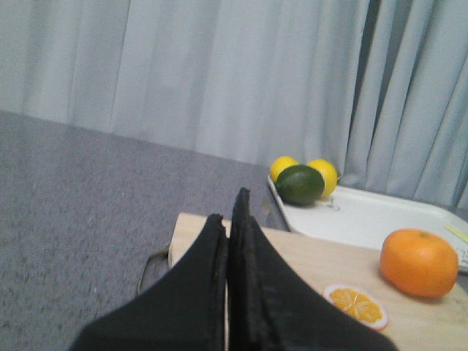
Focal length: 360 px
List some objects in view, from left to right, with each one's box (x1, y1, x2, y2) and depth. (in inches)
wooden cutting board: [169, 213, 468, 351], 12.3 in
white tray: [268, 176, 468, 273], 23.4 in
yellow lemon: [270, 156, 298, 183], 25.1 in
green avocado: [275, 165, 325, 206], 21.8 in
yellow lemon: [307, 159, 338, 198], 24.5 in
orange fruit: [323, 284, 388, 330], 12.5 in
orange fruit: [380, 229, 458, 298], 13.6 in

